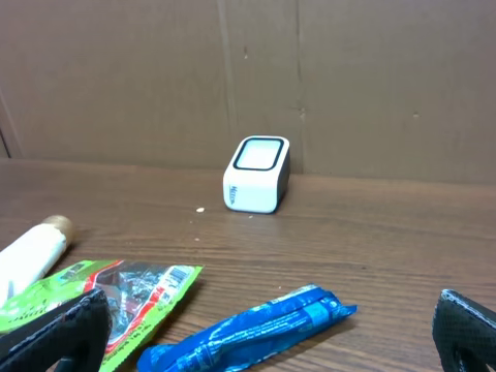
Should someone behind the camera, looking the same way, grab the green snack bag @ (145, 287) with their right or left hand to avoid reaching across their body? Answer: left
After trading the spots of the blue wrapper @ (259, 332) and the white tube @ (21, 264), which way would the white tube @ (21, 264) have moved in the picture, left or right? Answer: right
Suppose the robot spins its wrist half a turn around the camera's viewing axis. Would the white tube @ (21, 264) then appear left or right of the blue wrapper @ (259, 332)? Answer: right
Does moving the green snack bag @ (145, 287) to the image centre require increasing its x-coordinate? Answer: yes
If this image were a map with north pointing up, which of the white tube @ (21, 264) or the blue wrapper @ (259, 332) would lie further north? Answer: the white tube
